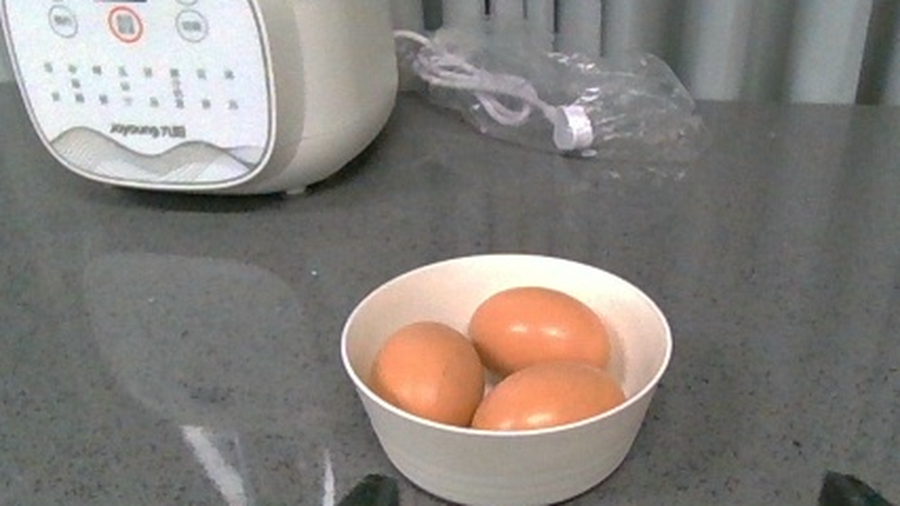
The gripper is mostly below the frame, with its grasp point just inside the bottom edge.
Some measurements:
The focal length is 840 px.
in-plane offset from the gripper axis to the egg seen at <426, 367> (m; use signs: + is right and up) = [-0.043, -0.096]
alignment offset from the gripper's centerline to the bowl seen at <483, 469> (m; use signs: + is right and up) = [-0.021, -0.108]
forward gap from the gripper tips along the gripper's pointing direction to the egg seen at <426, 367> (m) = 0.170
